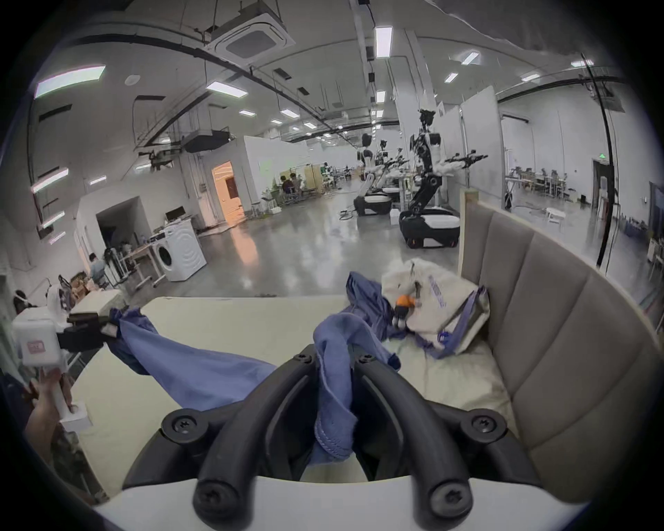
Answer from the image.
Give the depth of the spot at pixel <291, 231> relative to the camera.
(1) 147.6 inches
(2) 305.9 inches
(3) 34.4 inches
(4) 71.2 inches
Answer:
1
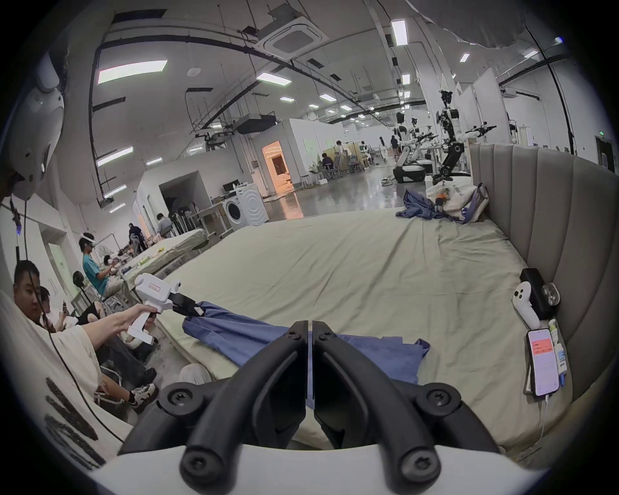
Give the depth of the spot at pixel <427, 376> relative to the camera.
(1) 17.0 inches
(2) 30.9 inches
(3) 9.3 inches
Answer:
3
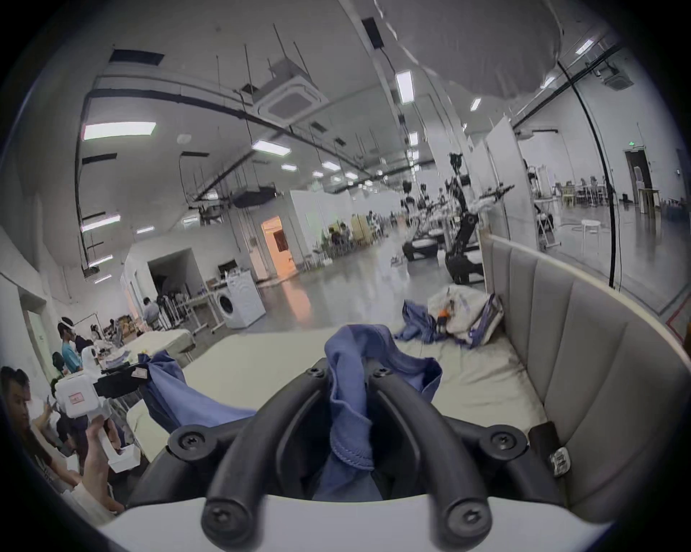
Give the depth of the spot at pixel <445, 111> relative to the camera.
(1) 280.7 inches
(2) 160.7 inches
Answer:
2
